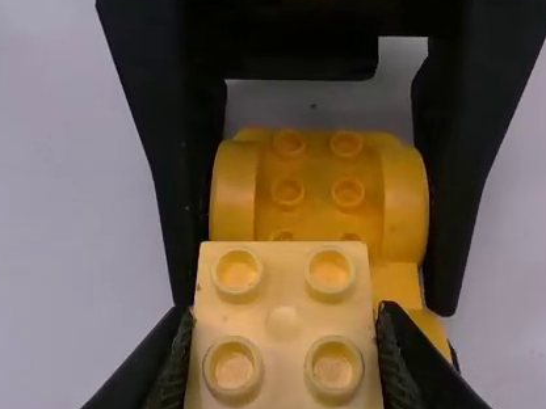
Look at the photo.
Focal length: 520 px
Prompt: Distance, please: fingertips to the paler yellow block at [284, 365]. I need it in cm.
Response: 1.1 centimetres

